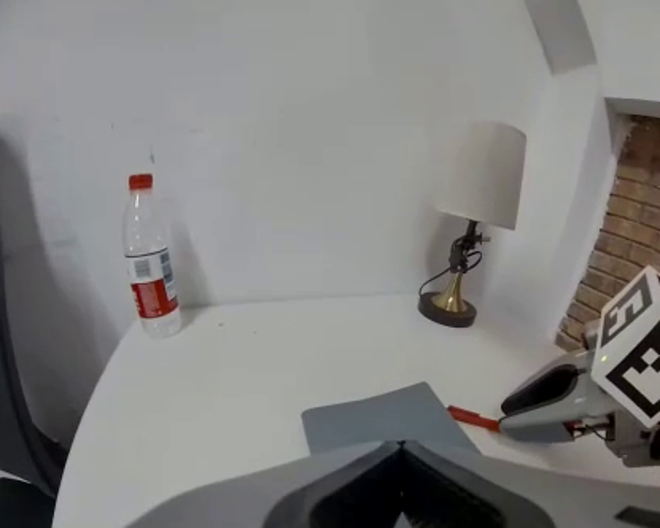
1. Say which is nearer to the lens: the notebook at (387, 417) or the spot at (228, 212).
The notebook at (387, 417) and the spot at (228, 212) differ in depth, and the closer of them is the notebook at (387, 417).
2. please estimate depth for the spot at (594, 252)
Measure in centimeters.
The range from the camera to the spot at (594, 252) is 46.7 centimeters.
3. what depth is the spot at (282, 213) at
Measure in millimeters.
The z-distance from the camera to the spot at (282, 213) is 457 millimeters.
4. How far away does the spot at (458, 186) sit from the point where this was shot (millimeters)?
From the lens, the spot at (458, 186) is about 378 millimeters away.
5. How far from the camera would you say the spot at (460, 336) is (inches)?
The camera is separated from the spot at (460, 336) by 15.4 inches.
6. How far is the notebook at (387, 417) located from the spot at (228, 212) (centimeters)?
The straight-line distance between the notebook at (387, 417) and the spot at (228, 212) is 40.9 centimeters.
